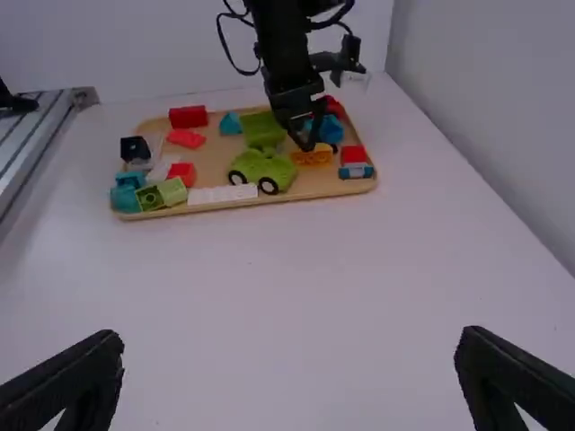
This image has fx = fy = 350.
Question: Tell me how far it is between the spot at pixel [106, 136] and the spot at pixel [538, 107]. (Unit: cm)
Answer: I get 67.3 centimetres.

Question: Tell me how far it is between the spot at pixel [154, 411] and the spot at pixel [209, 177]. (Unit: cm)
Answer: I get 32.3 centimetres.

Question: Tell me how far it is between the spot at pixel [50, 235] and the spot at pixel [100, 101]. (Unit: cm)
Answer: I get 39.4 centimetres.

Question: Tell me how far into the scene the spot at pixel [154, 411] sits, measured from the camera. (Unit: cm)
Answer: Looks like 30.0 centimetres.

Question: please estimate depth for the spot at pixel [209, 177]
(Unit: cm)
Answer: About 52.8 centimetres from the camera.

